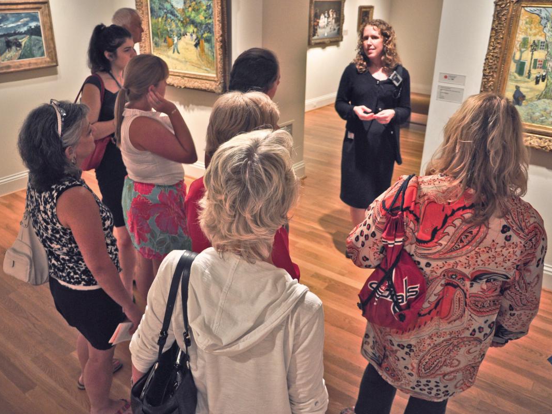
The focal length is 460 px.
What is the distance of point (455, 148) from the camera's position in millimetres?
1516

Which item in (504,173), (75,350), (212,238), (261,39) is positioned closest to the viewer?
(212,238)

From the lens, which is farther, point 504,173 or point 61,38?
point 61,38

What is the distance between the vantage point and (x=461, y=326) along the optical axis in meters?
1.64

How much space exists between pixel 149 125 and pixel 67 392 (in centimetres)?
152

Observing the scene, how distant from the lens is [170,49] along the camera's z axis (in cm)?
495

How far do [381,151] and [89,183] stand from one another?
11.4ft

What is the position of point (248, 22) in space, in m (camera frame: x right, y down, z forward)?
(-0.25, -1.73, 4.32)

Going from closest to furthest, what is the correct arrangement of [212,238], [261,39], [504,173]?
[212,238] < [504,173] < [261,39]

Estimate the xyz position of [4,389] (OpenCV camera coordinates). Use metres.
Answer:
(-1.47, 0.99, 2.48)

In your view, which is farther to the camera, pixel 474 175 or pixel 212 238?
pixel 474 175

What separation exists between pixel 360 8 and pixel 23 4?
641 cm

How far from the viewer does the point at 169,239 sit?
2481mm

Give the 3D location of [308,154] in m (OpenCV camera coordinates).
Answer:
(0.44, -0.72, 6.36)

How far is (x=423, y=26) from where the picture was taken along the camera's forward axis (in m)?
9.44

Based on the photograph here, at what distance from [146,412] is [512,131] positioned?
1368mm

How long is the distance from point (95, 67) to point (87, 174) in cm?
308

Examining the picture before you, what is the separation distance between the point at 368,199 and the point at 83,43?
377 centimetres

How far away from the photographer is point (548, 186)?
128 inches

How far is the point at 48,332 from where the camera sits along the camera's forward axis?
2931 millimetres

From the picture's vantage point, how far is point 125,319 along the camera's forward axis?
2145 millimetres

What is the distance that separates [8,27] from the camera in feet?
14.9
